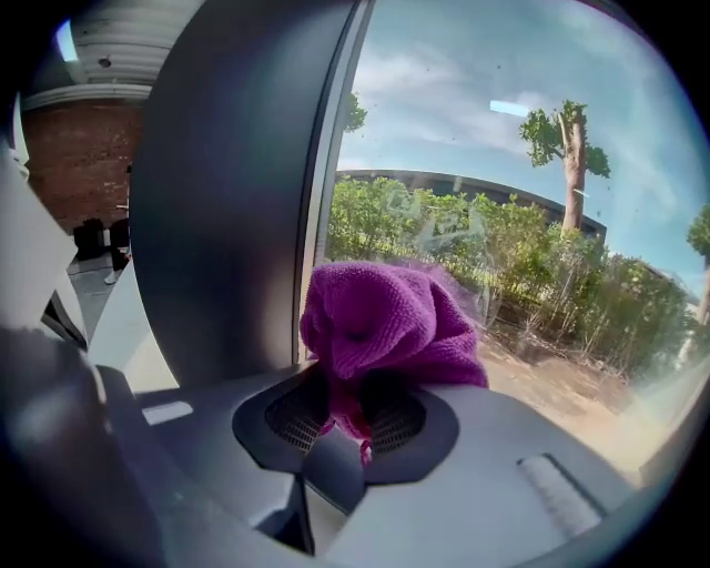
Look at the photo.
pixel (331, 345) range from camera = 6.8 centimetres
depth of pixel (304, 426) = 5.6 centimetres
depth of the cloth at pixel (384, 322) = 5.8 centimetres
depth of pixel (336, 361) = 6.3 centimetres
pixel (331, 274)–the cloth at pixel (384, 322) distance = 2.8 centimetres
